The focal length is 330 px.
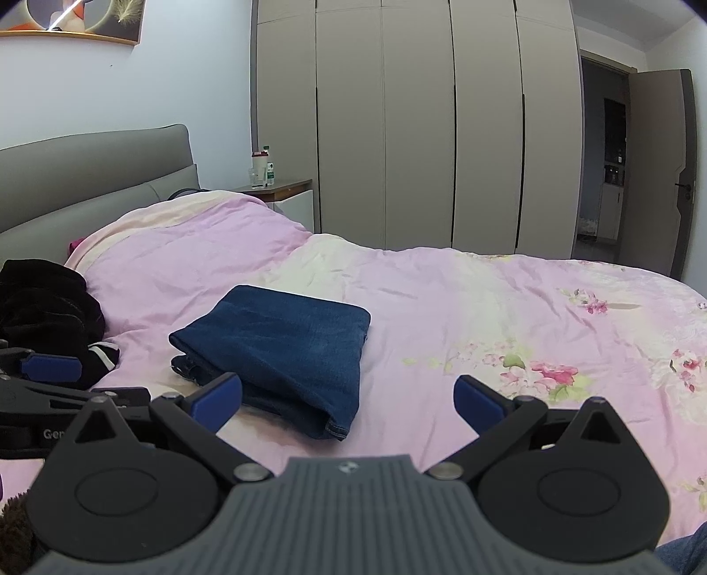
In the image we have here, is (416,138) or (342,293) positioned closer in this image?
(342,293)

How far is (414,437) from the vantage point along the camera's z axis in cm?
35.2

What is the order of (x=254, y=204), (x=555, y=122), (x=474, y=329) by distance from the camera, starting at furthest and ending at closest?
(x=555, y=122) > (x=254, y=204) > (x=474, y=329)

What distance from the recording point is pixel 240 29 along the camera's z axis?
1545mm

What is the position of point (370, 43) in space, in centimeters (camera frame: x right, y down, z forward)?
(14.1, -158.0, 158.5)

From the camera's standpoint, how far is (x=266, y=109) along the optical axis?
6.241 ft

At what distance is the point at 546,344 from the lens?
1.632ft

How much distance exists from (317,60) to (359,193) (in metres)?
0.951

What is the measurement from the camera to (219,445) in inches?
2.54

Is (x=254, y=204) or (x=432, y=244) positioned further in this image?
(x=432, y=244)

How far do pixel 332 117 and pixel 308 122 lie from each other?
16.8 centimetres

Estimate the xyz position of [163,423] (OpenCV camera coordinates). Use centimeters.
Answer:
(-4.7, 3.2, 7.0)

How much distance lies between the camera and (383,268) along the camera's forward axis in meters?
0.827

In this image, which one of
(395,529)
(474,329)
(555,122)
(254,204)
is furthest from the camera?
(555,122)

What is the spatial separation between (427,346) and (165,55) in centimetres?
167.5

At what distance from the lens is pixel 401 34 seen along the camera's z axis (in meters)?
1.517

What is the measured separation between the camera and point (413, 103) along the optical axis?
169.8 cm

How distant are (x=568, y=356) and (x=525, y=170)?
5.463 feet

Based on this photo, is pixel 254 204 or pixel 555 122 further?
pixel 555 122

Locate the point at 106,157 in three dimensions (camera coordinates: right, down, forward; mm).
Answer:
(-814, -479, 818)

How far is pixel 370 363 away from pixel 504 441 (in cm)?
42.9

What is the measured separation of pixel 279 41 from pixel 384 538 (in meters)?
2.450

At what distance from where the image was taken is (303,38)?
5.396 ft
